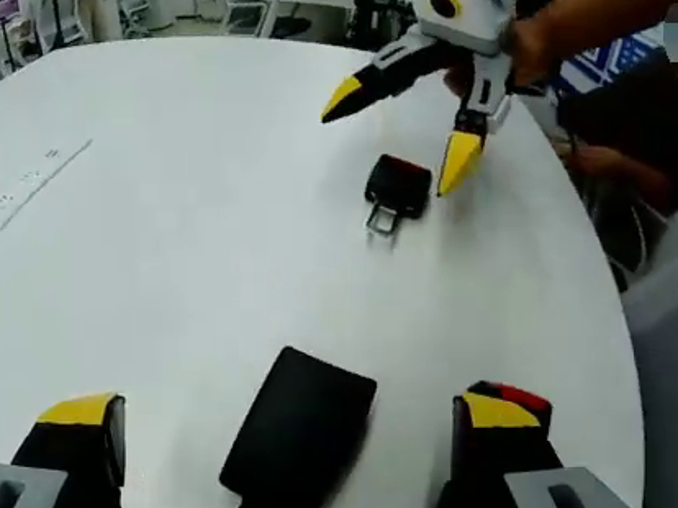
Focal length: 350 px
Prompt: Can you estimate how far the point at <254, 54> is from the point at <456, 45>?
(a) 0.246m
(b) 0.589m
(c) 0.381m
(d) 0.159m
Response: c

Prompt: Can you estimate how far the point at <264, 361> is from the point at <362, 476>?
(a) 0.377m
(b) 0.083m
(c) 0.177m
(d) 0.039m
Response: b

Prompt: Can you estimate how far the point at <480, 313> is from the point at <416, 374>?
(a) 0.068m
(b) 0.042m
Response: a

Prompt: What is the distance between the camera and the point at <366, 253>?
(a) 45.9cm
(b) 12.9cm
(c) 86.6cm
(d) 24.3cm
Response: d

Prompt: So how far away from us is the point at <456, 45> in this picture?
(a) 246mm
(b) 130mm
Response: a

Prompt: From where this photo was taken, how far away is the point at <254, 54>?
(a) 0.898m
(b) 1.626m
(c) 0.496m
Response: c

